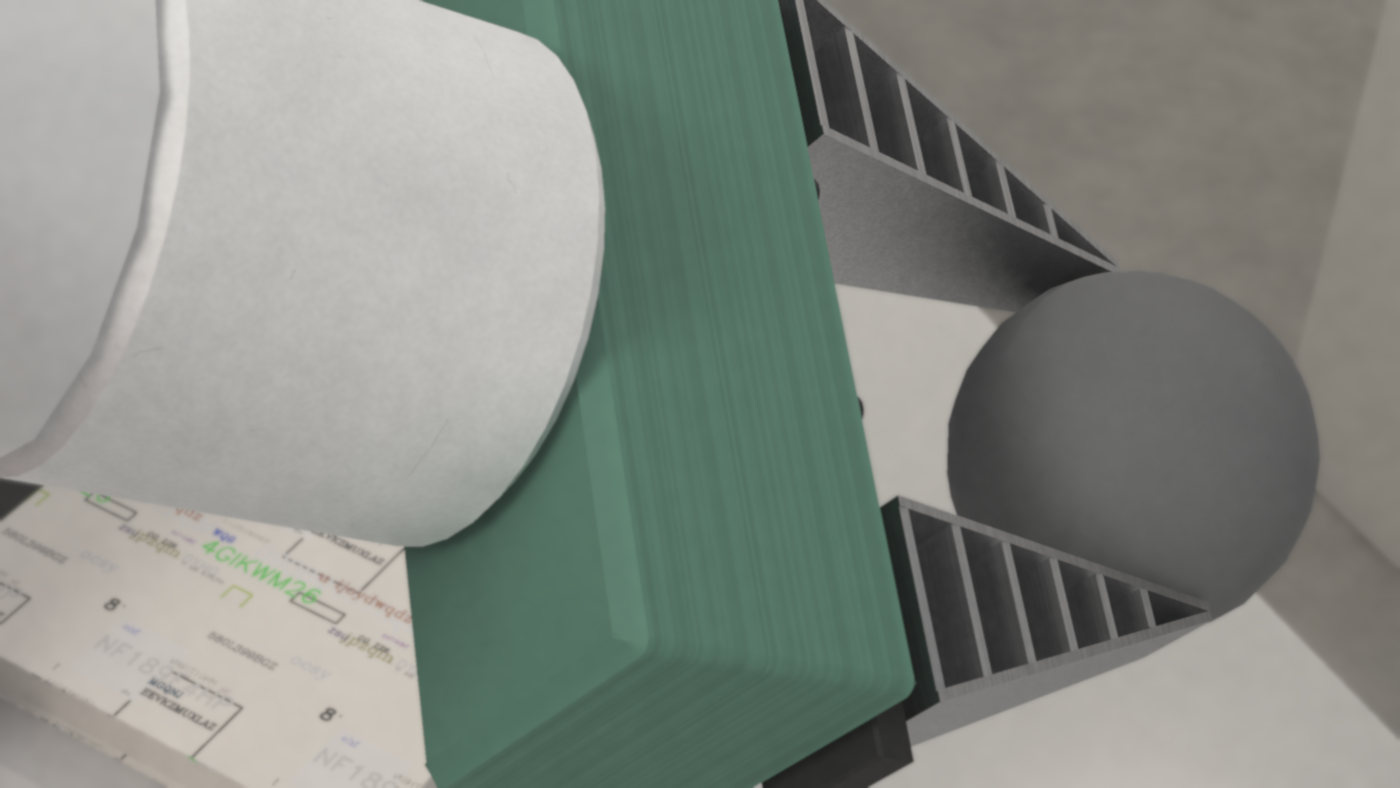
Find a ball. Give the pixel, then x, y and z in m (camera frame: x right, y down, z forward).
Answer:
(1140,434), at (0.063, 0.006, 0.370)

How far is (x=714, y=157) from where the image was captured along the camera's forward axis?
13.09 inches

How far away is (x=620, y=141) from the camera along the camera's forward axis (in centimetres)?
32.3

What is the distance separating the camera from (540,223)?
294 millimetres

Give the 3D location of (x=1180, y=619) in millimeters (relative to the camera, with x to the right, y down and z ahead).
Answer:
(69, 33, 371)

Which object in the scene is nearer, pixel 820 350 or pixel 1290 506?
pixel 820 350

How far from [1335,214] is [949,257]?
5.359 ft

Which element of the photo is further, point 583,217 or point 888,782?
point 888,782

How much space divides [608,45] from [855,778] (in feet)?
0.322

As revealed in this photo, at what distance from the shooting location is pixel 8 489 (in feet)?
2.419

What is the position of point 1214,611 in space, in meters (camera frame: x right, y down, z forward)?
(0.077, 0.033, 0.385)

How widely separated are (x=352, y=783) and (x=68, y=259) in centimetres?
39.0

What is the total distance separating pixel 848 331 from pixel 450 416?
521mm

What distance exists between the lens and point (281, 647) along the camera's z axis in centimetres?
67.1

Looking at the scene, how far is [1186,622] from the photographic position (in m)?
0.372

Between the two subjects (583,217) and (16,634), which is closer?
(583,217)

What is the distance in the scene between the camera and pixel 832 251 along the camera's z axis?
386mm

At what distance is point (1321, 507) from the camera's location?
6.804 ft
